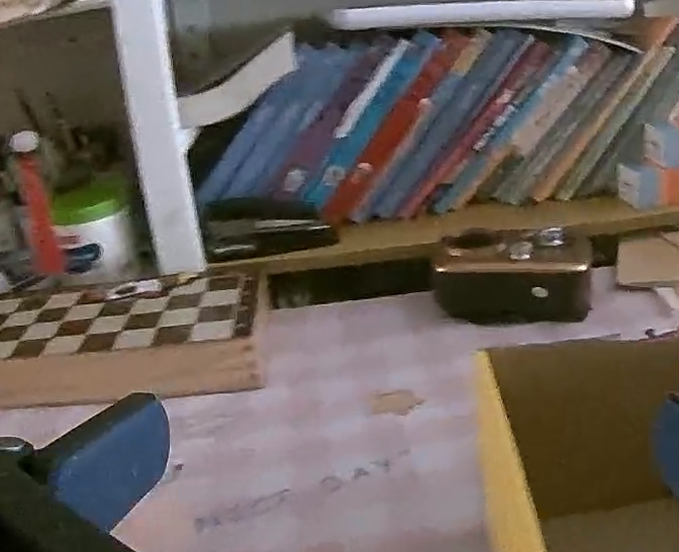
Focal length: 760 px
1. Which object has the greater depth, the desk at pixel x=326, y=406 or point x=608, y=349?
The desk at pixel x=326, y=406.
2. Point x=377, y=419 closer than 98 centimeters to the lens? Answer yes or no.
Yes.
3. How much farther off is point x=443, y=240 than point x=257, y=548? Round it.
About 25 centimeters.
4. How far is point x=64, y=259 from me, looking through this camera? Round it.
About 73 centimeters.
5. Quick check: how far is point x=377, y=419 from the desk at pixel x=326, y=406? Round it.
About 4 centimeters.
